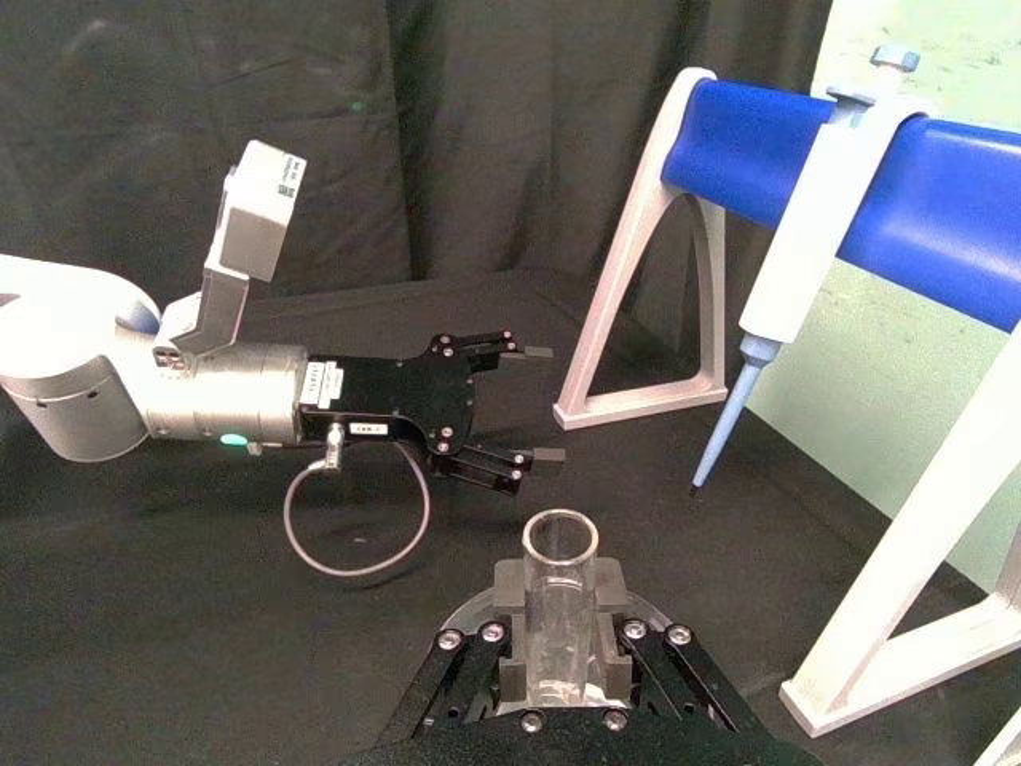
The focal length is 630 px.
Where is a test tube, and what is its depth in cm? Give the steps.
Location: (565, 599)
Edges: (525, 608), (595, 608)
Span in the image = 595 - 525 = 70 px
Actual span ≈ 1.6 cm
Depth = focal length × actual span / span in the image = 630 × 1.6 / 70 = 14.4 cm
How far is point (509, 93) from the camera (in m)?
0.710
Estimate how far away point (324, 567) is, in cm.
35.8
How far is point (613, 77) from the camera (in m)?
0.720
